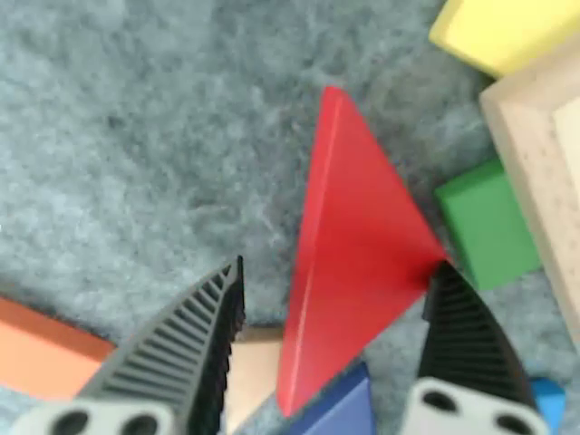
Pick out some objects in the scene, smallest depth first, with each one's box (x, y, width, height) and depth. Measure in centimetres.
- natural wooden block: [481, 34, 99, 311]; 8.6 cm
- yellow block: [430, 0, 150, 77]; 8.8 cm
- green block: [435, 160, 106, 130]; 10.9 cm
- orange block: [0, 298, 115, 102]; 11.9 cm
- natural wooden block: [225, 328, 58, 106]; 12.7 cm
- dark blue block: [285, 362, 90, 73]; 13.4 cm
- dark blue block: [532, 378, 34, 57]; 13.8 cm

